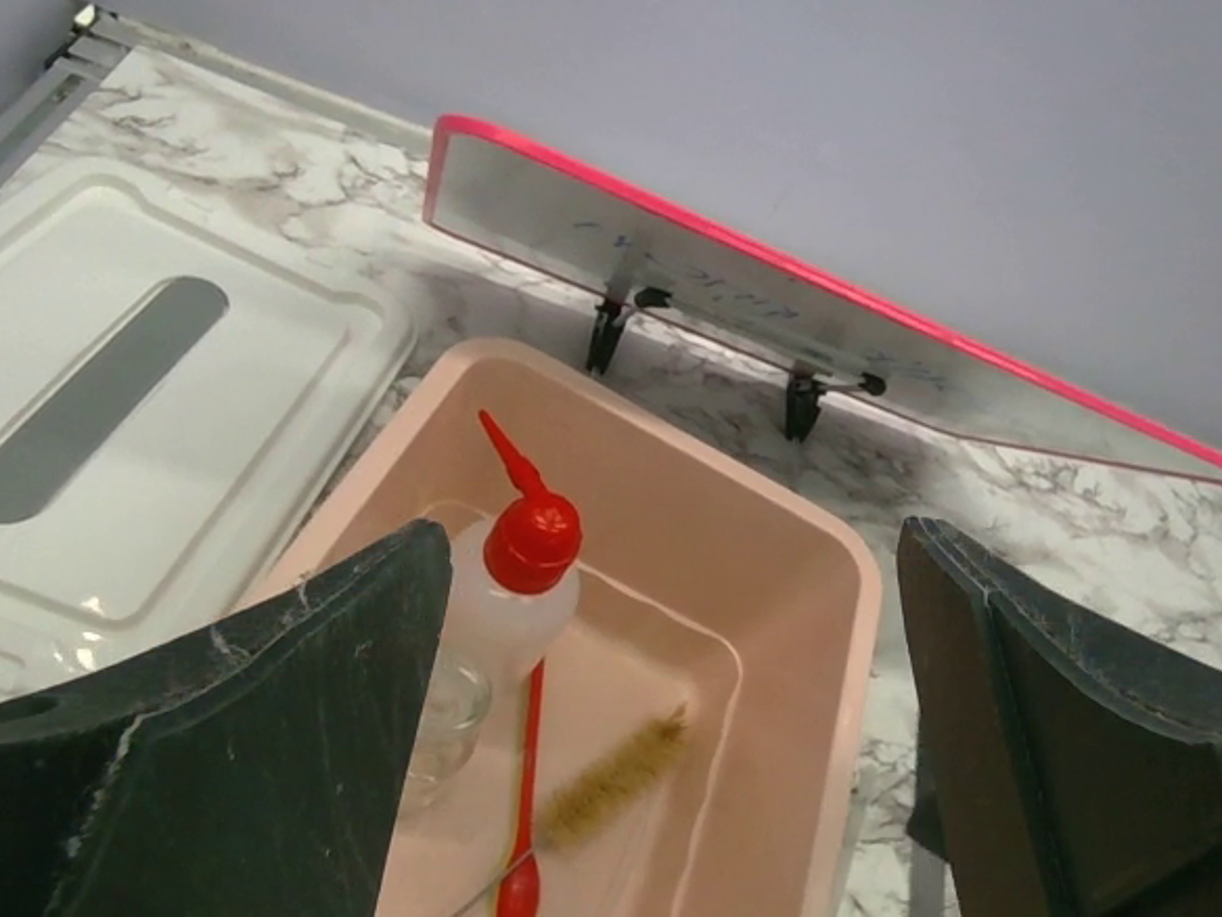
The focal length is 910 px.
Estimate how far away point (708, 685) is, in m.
0.476
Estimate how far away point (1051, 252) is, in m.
0.764
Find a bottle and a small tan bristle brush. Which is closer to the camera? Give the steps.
Bottle: pixel (513, 593), depth ≈ 35.3 cm
Small tan bristle brush: pixel (618, 779), depth ≈ 43.9 cm
Compare the depths: 35.3 < 43.9
Closer to the camera: bottle
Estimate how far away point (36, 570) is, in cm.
37.3
